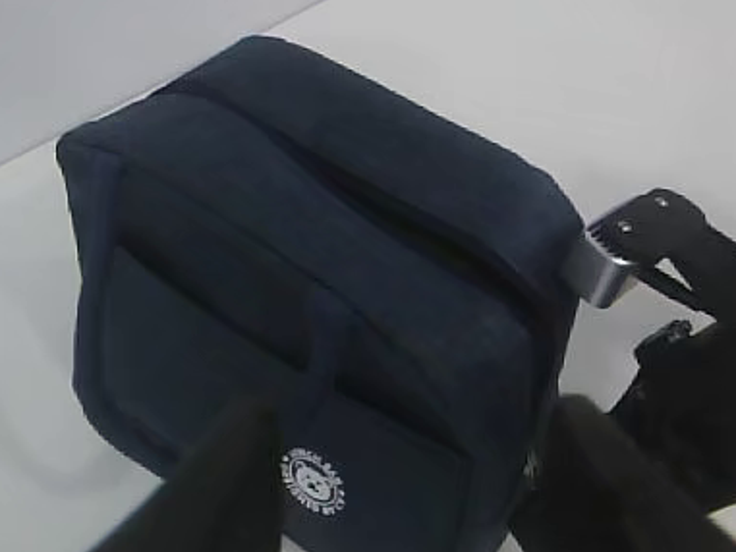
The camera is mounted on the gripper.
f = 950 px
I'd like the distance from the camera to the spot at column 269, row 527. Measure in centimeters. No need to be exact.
Estimated at 11 centimeters.
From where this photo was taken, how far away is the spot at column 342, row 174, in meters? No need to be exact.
The depth is 0.35 meters.
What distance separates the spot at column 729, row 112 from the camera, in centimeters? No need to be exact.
Roughly 67 centimeters.
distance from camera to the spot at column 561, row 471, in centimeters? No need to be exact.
Looks like 11 centimeters.
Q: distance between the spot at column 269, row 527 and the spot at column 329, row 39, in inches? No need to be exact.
Roughly 25 inches.
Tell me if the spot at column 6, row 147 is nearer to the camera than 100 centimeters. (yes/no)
yes
